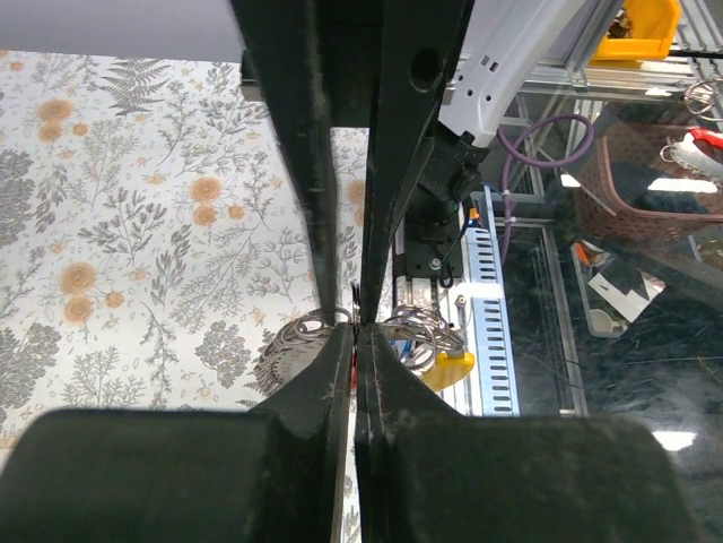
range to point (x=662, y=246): 22.5 inches.
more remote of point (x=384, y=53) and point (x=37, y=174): Point (x=37, y=174).
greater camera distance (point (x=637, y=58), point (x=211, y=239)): Point (x=637, y=58).
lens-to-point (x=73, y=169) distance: 22.5 inches.
